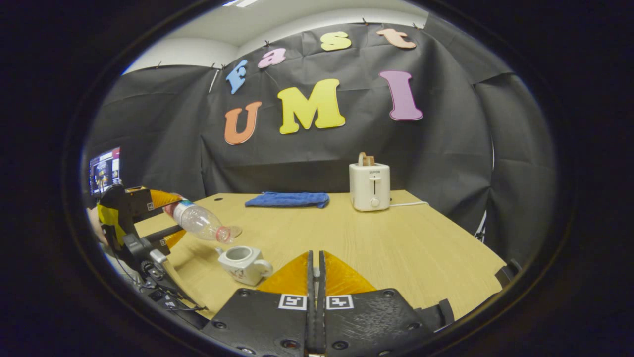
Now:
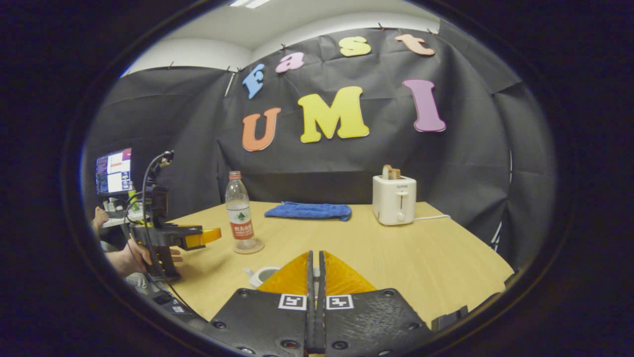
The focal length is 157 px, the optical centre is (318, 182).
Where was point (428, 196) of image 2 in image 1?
[407, 184]
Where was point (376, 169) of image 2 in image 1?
[352, 158]
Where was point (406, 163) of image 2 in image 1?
[383, 152]
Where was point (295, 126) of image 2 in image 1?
[274, 119]
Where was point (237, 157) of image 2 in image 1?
[220, 151]
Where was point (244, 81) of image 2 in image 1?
[228, 77]
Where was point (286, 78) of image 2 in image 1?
[267, 73]
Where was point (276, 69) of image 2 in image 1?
[258, 65]
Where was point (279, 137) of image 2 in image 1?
[259, 130]
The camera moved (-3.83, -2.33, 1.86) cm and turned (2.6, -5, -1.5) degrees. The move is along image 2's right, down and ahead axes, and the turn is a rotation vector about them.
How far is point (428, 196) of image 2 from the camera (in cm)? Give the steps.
In image 1: (407, 184)
Lens distortion: too large to triangulate
Depth by eye ≈ 59.3 cm
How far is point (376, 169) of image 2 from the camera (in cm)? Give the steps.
In image 1: (352, 158)
Lens distortion: small
With the camera's turn undone = (352, 158) rotated by (-2.6, 5, 1.5) degrees = (367, 166)
Shift in x = 367 - 376 = -9 px, too small to triangulate
Depth by eye ≈ 65.6 cm
